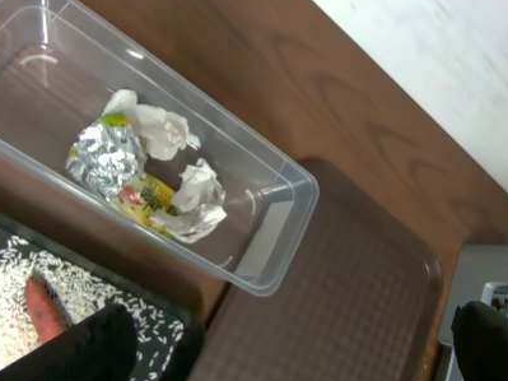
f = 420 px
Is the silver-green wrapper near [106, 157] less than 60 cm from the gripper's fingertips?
yep
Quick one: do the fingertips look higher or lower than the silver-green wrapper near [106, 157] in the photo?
lower
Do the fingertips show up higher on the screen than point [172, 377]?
yep
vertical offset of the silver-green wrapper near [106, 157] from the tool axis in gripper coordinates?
down by 7.7 cm
